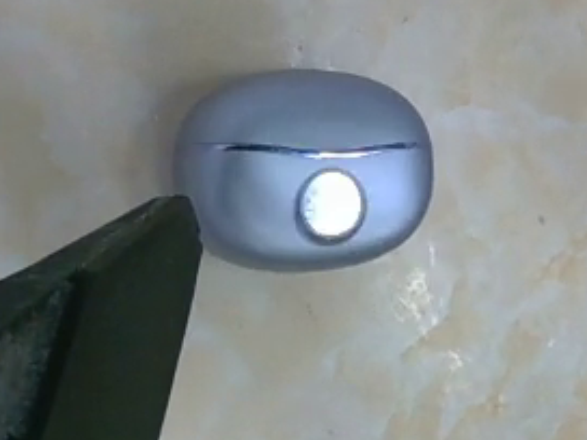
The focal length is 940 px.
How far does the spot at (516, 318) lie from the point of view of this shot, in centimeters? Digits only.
27.3
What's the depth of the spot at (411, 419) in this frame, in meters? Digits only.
0.263
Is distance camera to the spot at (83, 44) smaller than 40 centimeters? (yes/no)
Yes.
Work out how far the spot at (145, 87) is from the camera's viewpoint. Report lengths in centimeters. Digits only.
23.0
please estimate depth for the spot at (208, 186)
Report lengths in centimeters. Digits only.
21.3
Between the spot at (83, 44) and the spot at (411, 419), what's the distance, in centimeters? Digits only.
13.1
